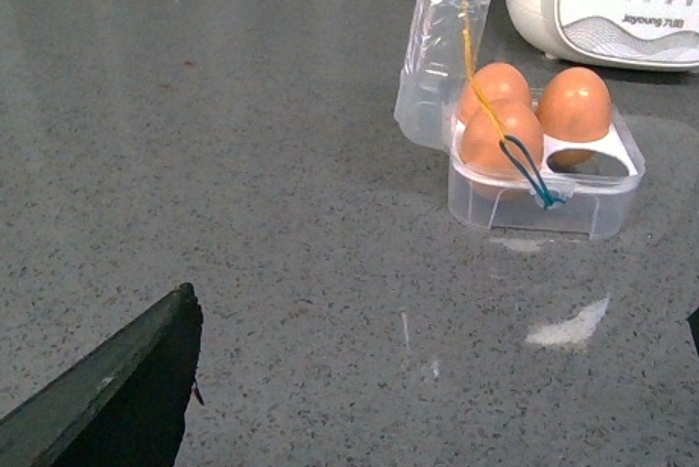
Question: I'd like the distance from the camera to the egg at 500,79. A rough figure will do.
Answer: approx. 13 in

Question: State whether the egg at 500,79 appears left or right of the gripper.
Answer: right

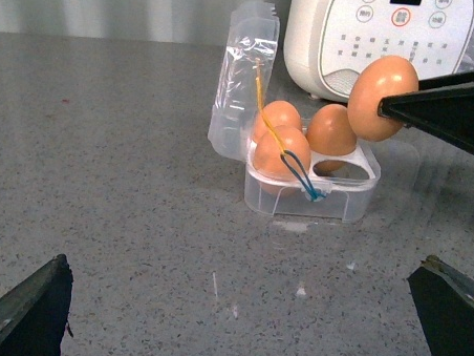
Question: I'd like the distance from the camera to the egg at 389,76. A rough figure will do.
Answer: approx. 11 in

Question: State whether the egg at 389,76 appears left or right of the gripper.
Answer: right

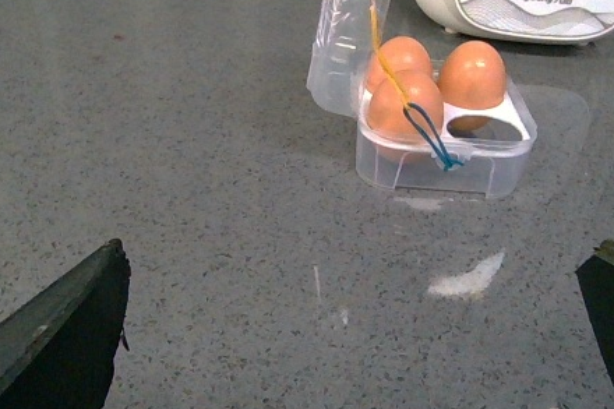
Question: I'd like the distance from the camera to the egg at 403,52. A rough figure will do.
Answer: approx. 13 in

Question: State whether the egg at 403,52 appears left or right of the gripper.
Answer: right

